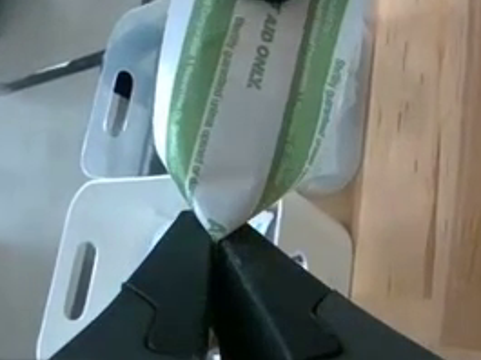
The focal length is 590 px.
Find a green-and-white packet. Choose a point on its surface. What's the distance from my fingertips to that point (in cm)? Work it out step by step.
Where the fingertips would meet: at (222, 246), depth ≈ 11.0 cm
Green-and-white packet: at (258, 59), depth ≈ 10.0 cm
Ahead = object depth - fingertip depth = 10.0 - 11.0 = -1.0 cm
Right of the fingertips ≈ 0.5 cm
Down from the fingertips ≈ -3.3 cm
Straight-line distance = √(ahead² + right² + down²) = √((-1.0)² + 0.5² + (-3.3)²) = 3.5 cm
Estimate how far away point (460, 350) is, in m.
0.28
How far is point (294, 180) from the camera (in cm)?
10.1
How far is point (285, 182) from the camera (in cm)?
10.0
